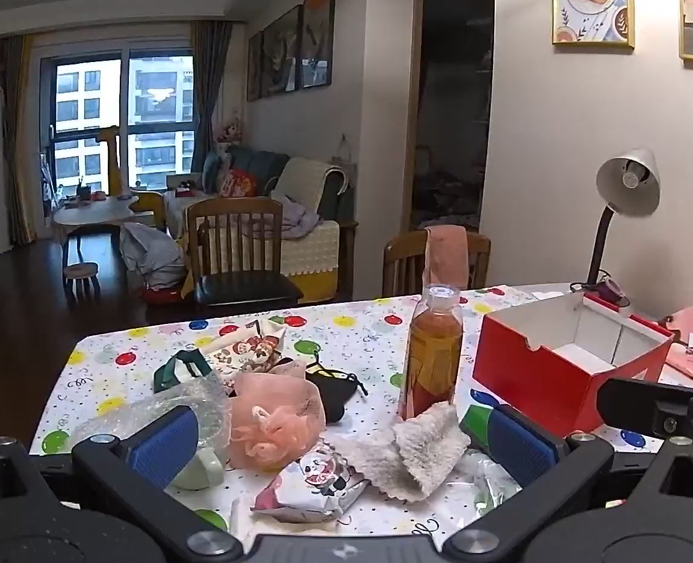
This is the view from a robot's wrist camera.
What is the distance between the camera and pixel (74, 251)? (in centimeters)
Approximately 354.3cm.

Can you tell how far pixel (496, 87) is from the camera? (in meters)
Around 1.441m.

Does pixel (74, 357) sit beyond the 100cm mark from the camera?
no

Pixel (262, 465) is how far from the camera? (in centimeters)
It's roughly 45.7cm from the lens.

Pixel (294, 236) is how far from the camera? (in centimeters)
Close to 224.6cm.

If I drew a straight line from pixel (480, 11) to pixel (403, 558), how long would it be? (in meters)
approx 3.518m

